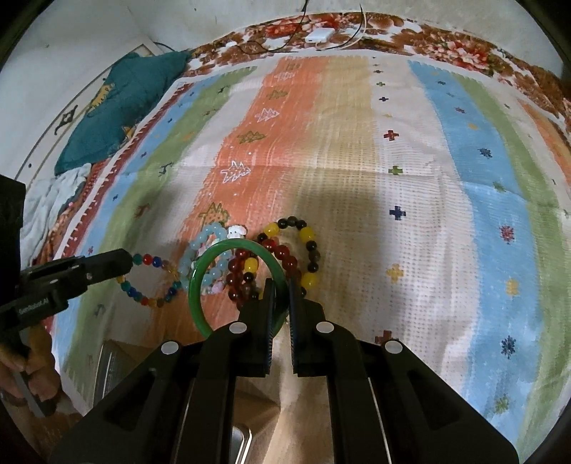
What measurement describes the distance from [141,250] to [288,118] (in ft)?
0.920

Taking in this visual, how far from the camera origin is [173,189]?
11.06 inches

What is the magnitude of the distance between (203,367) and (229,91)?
50.5 cm

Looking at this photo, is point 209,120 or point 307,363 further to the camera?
point 209,120

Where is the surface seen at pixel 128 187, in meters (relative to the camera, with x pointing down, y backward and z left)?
(-0.087, -0.329, 0.292)

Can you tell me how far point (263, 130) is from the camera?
11.65 inches

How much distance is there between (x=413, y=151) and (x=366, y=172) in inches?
2.84

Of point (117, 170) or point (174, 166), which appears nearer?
point (174, 166)

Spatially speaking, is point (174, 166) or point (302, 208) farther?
point (174, 166)

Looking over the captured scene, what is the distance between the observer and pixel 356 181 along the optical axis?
8.45 inches

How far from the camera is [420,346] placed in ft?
0.423

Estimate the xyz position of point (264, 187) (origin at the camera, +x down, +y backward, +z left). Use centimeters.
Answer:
(-5.2, -24.0, 2.2)

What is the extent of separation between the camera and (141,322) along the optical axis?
194 millimetres

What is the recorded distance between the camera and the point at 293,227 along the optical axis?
0.208 m

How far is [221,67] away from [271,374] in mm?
775

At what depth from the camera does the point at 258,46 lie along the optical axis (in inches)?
21.07

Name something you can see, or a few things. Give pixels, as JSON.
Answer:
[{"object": "green bangle", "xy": [228, 282]}, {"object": "multicolour bead bracelet", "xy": [153, 282]}]

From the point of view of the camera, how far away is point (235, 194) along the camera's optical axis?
0.806 ft
